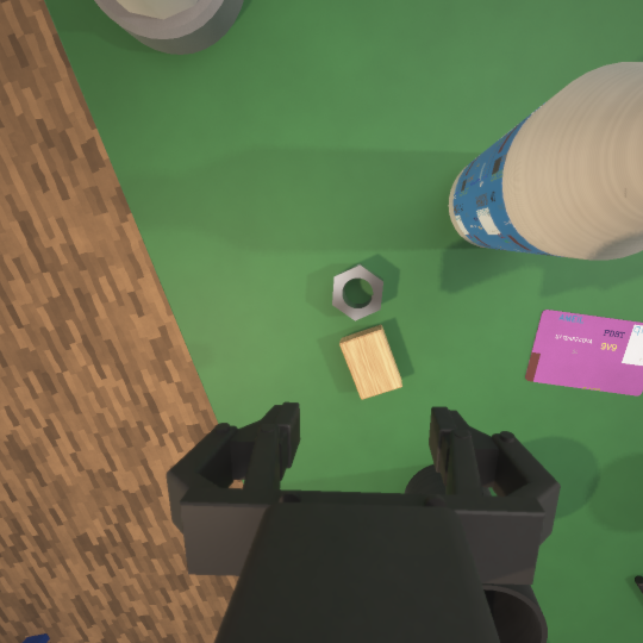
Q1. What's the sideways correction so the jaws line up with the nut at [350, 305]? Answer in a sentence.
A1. The left-right offset of the nut at [350, 305] with respect to the end effector is 1.1 centimetres to the left.

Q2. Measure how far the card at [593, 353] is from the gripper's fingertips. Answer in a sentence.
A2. From the fingertips, the distance to the card at [593, 353] comes to 19.7 centimetres.

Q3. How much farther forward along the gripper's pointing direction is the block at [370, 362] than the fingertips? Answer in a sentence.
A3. Projected onto the approach axis, the distance from the fingertips to the block at [370, 362] comes to 10.2 centimetres.

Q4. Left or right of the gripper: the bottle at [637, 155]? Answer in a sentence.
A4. In the photo, the bottle at [637, 155] is found to the right of the gripper.

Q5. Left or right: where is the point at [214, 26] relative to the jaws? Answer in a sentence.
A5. Relative to the end effector, the point at [214, 26] falls on the left.

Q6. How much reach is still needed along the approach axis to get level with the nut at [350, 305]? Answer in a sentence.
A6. Only counting the approach direction, the nut at [350, 305] is forward of the fingertip plane by 10.5 centimetres.

